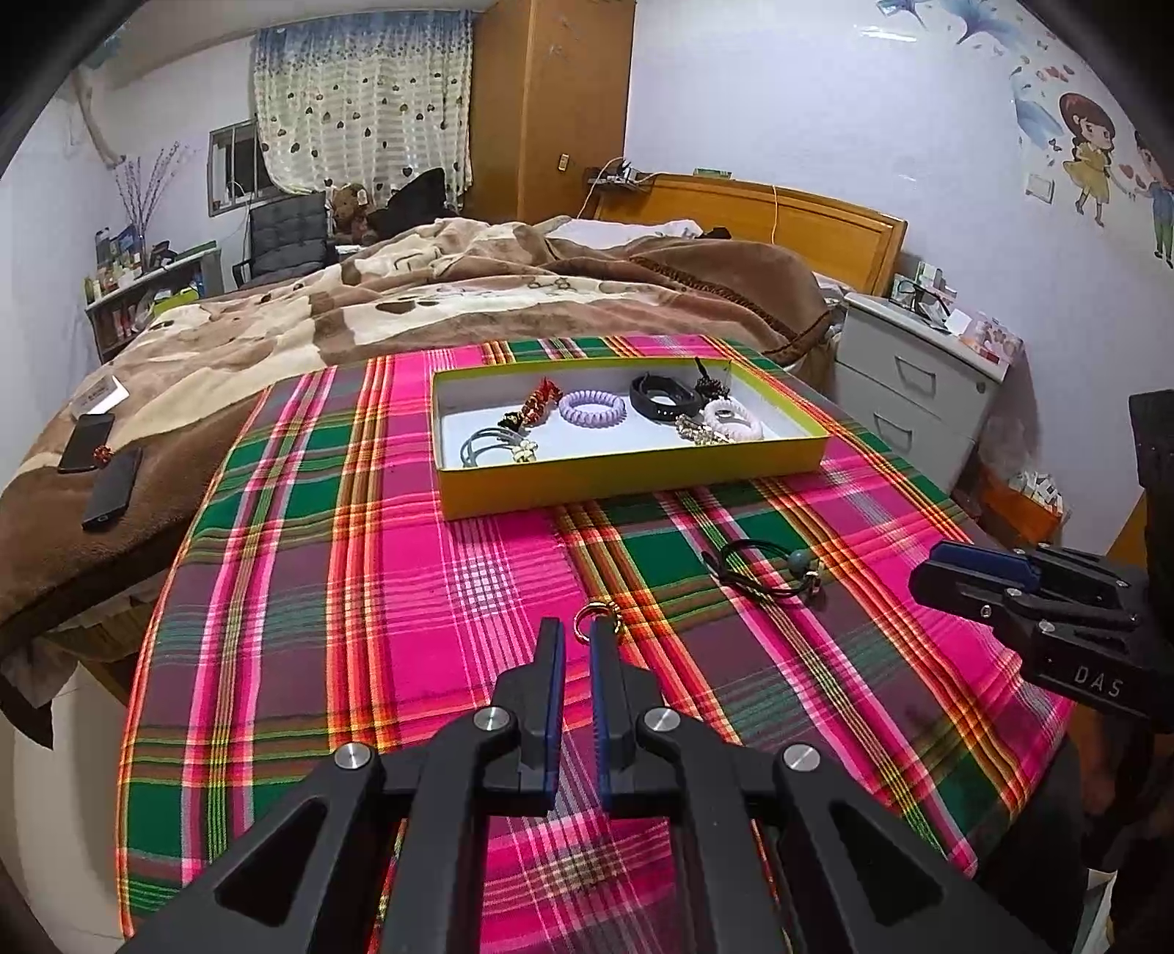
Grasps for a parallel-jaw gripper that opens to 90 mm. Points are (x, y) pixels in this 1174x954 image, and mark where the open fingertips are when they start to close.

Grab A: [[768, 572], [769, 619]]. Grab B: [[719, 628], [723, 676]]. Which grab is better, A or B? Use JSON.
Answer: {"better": "A", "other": "misses"}

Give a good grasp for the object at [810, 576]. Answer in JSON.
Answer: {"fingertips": [[773, 577], [784, 614]]}

